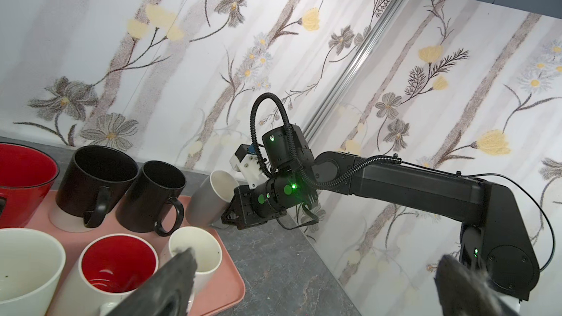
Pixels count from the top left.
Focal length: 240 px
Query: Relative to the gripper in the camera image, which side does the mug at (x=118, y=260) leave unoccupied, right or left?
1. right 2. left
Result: 1
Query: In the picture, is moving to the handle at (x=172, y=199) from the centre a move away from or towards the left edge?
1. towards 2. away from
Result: 1
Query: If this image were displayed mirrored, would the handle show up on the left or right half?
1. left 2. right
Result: 2
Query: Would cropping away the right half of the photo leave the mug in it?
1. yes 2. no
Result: 1
